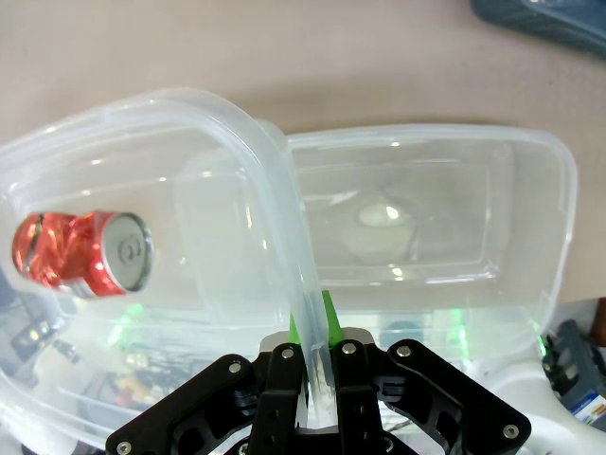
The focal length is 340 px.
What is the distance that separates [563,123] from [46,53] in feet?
2.093

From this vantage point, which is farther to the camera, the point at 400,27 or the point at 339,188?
the point at 339,188

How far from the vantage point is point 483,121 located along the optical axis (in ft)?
0.939

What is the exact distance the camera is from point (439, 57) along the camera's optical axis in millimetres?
270

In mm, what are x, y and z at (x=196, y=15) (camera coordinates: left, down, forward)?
(110, -224, 290)

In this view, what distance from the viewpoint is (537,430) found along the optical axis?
0.298m

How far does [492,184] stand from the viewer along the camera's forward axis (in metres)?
0.309

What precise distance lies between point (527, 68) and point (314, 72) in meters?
0.210

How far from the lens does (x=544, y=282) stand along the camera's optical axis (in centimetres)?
34.1

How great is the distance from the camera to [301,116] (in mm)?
319

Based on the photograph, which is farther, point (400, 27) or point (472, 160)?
point (472, 160)

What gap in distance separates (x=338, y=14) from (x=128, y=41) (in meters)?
0.236

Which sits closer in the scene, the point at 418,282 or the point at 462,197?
the point at 462,197

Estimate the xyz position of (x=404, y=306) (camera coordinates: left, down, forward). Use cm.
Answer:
(-12.0, 8.5, 39.0)

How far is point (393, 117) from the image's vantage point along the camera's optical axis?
30.3 centimetres

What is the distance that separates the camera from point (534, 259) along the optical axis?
332 mm

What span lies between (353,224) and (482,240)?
0.468 ft

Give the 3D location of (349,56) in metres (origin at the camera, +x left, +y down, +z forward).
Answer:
(-0.043, -0.164, 0.287)

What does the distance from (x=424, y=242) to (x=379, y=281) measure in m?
0.069

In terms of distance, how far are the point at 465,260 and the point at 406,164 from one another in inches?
5.01

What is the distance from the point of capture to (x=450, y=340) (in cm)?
39.7
